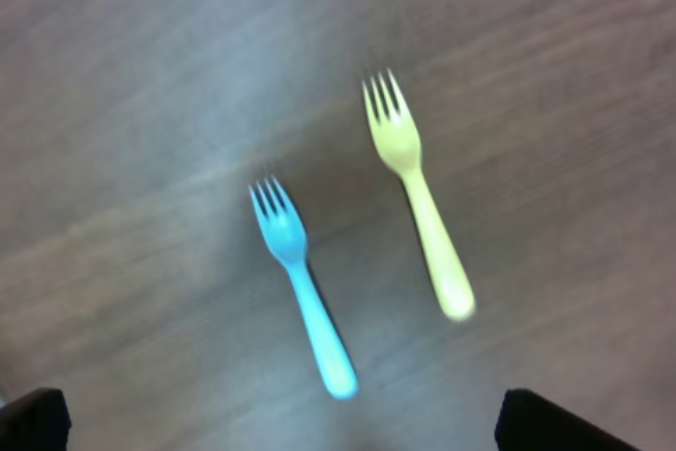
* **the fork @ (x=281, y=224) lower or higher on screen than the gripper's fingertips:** higher
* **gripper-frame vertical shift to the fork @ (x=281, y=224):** down 1.2 inches
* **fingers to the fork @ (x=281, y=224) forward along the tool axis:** 7.3 inches
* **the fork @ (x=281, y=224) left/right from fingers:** right 0.1 inches
